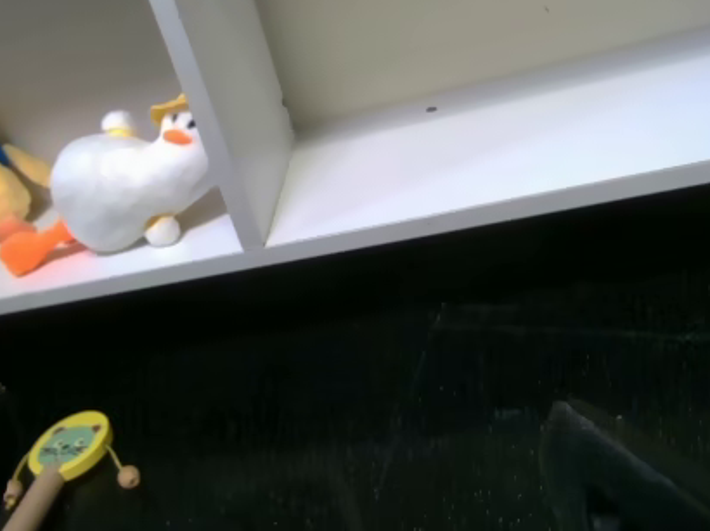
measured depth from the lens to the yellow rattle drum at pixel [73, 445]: 13.1in
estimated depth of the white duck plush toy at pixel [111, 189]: 13.6in
